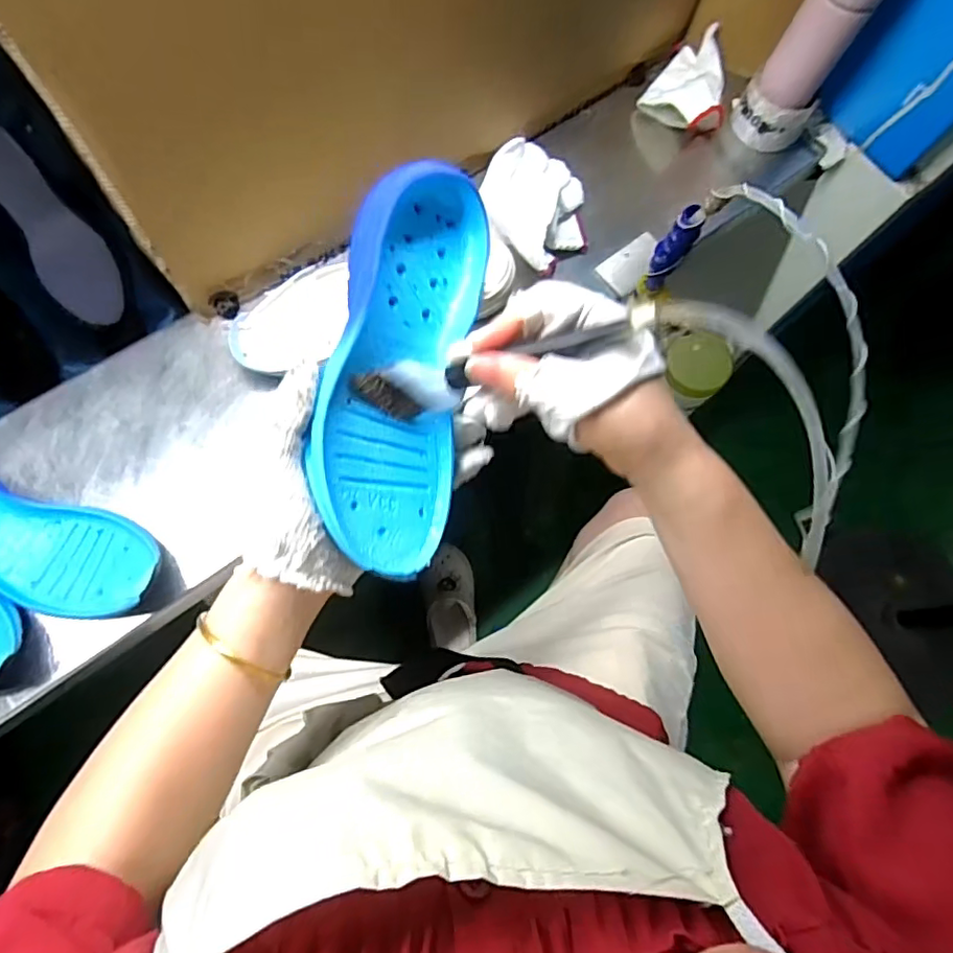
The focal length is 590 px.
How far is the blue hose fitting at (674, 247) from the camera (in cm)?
55.4
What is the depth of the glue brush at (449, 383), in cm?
31.4
